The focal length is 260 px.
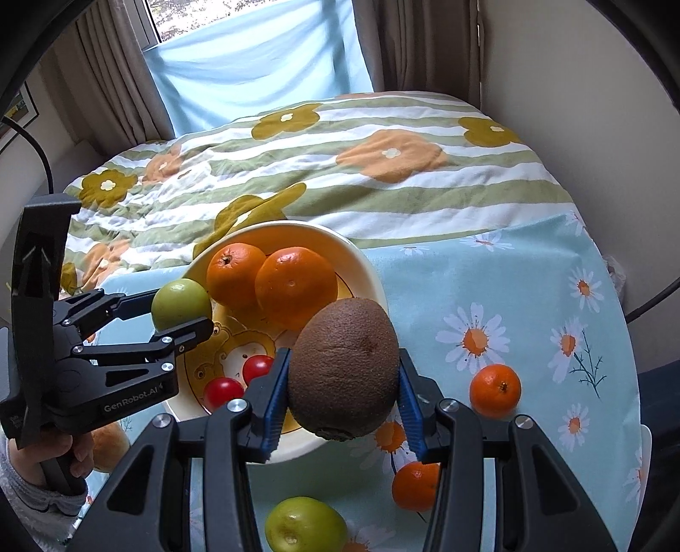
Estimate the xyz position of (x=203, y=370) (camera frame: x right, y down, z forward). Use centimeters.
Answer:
(-11.9, 7.0, 19.6)

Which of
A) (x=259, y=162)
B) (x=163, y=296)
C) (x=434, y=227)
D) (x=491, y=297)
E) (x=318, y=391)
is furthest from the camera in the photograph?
(x=259, y=162)

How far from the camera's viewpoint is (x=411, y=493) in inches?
4.54

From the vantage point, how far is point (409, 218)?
50.4cm

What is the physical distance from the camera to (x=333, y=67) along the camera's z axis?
0.964 m

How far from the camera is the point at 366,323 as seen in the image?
0.347 ft

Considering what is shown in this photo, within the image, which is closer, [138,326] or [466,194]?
[138,326]

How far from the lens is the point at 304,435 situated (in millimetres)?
147

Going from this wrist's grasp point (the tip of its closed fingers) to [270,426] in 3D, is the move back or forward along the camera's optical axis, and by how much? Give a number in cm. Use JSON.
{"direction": "back", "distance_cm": 5.8}

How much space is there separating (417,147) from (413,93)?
0.543 meters

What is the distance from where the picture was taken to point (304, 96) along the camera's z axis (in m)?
1.077

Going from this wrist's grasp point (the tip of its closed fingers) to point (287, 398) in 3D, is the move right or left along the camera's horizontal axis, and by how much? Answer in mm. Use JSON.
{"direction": "left", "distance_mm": 23}

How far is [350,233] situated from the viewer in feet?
1.626

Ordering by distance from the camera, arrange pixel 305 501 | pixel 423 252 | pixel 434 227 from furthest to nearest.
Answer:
pixel 434 227, pixel 423 252, pixel 305 501

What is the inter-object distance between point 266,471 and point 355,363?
5.45 inches

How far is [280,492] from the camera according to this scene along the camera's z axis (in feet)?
0.479

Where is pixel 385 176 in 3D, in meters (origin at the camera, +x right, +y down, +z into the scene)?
(0.102, -0.258, 0.549)

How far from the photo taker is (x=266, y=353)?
7.81 inches

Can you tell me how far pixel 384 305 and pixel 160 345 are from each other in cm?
14.6

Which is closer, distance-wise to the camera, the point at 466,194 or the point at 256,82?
the point at 466,194

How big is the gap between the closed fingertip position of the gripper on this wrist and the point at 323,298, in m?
0.058

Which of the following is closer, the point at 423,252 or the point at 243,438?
the point at 243,438

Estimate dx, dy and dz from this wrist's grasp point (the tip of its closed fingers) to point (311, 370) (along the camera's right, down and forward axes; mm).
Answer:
(-12, -6, -34)

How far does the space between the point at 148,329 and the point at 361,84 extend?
1429mm

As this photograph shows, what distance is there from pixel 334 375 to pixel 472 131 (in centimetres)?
87.2

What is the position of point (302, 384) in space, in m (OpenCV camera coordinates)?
(-0.015, 0.036, 0.095)

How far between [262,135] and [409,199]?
601 mm
